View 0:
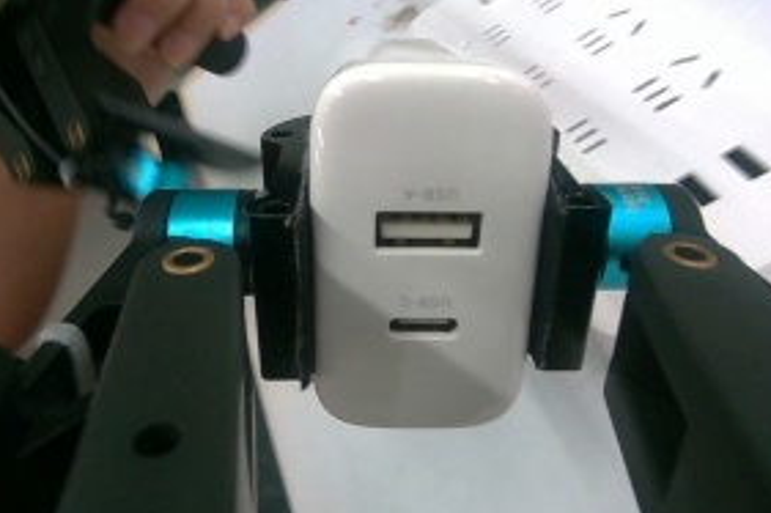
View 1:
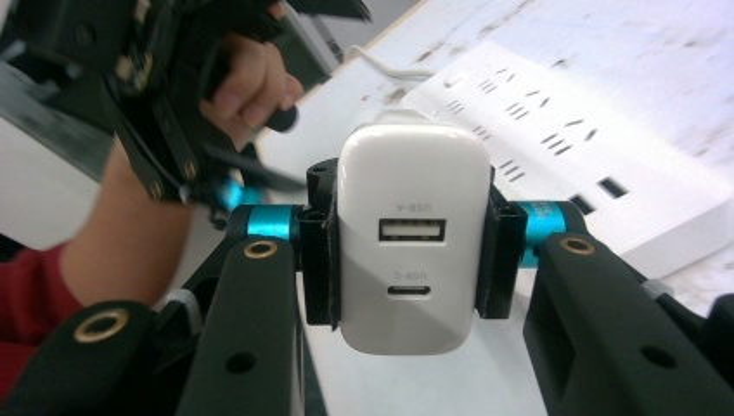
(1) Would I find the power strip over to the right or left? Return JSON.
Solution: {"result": "right"}
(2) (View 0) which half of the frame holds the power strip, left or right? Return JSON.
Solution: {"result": "right"}
